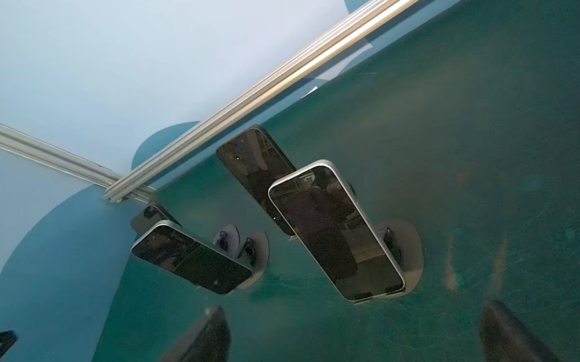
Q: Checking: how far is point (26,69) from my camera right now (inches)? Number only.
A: 26.3
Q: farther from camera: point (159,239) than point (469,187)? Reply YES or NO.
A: YES
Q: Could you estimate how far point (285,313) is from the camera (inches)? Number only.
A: 17.1
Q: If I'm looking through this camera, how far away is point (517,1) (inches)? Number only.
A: 13.5
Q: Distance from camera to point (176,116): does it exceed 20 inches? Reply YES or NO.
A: YES
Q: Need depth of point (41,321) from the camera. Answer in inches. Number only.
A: 30.0
